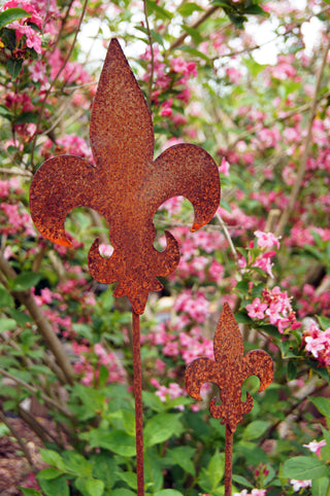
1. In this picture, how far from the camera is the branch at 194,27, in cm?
78.3 centimetres
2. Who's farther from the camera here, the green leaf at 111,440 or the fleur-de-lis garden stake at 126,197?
the green leaf
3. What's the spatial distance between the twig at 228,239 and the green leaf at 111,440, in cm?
23.2 centimetres
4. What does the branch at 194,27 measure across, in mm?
6 millimetres
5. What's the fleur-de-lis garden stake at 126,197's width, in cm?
14.7 centimetres
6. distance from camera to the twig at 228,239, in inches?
26.8 inches
